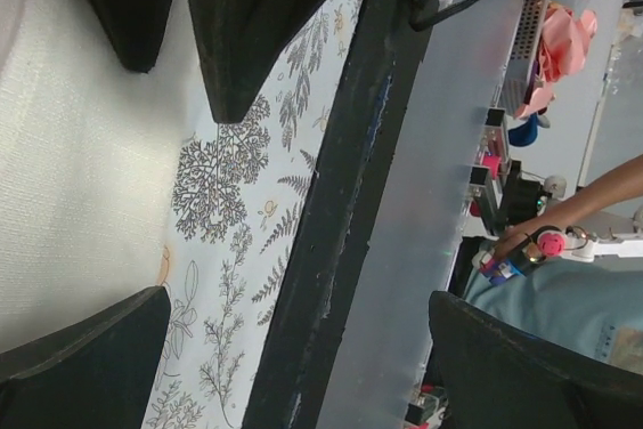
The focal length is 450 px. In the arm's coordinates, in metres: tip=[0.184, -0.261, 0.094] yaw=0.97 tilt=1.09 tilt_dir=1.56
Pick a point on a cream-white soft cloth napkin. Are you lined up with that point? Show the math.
Cream-white soft cloth napkin: at (63, 140)
Going straight down, the gripper lands at: (148, 256)
Error right in the picture ≈ -0.033 m
Error up in the picture ≈ 0.052 m
Picture right, in the arm's axes = (cos(yaw), sin(yaw)) = (cos(0.97), sin(0.97)) = (0.565, 0.825)
Picture up, in the arm's axes = (-sin(yaw), cos(yaw)) = (-0.825, 0.565)
Move = error right × picture right + error up × picture up = -0.033 × (0.565, 0.825) + 0.052 × (-0.825, 0.565) = (-0.062, 0.002) m
Goal = tip + move = (0.184, -0.261) + (-0.062, 0.002) = (0.122, -0.259) m
Distance to move = √((-0.062)² + 0.002²) = 0.062 m
Lined up (within 0.02 m)? 0.062 ≥ 0.02, so no
